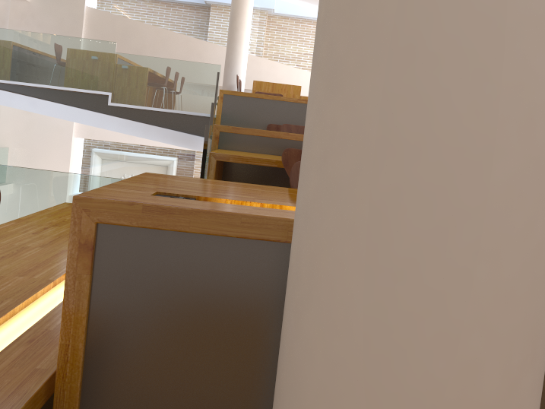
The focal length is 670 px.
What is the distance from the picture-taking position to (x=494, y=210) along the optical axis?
0.89 meters

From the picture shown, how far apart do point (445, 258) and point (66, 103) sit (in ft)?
34.3

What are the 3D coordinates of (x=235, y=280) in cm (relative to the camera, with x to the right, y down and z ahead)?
(-7, 15, 137)

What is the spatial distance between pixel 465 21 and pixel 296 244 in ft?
1.38

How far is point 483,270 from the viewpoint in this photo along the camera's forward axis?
2.95 ft

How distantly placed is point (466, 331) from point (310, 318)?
227mm

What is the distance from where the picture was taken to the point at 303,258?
40.4 inches

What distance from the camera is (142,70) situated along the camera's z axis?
10.3m

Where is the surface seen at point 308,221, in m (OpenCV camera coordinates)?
(0.06, 0.03, 1.02)

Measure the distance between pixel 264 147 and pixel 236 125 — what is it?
9.36 ft

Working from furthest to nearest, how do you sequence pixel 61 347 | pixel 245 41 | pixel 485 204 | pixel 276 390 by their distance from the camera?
pixel 245 41, pixel 61 347, pixel 276 390, pixel 485 204

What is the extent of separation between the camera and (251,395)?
1392mm

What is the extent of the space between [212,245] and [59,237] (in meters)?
1.74

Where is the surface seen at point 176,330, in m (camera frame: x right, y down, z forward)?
(-0.19, 0.25, 1.38)

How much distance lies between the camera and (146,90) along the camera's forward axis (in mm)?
10342

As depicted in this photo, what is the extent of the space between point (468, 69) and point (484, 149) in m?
0.11

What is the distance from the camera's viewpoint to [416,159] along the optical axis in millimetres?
890

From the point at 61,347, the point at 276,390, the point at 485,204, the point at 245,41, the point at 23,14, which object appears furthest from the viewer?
the point at 23,14

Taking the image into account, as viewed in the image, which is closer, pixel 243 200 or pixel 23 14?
pixel 243 200

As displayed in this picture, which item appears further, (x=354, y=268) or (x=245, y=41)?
(x=245, y=41)

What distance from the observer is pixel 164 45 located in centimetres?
1465

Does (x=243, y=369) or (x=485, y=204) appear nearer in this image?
(x=485, y=204)

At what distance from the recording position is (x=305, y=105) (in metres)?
7.85
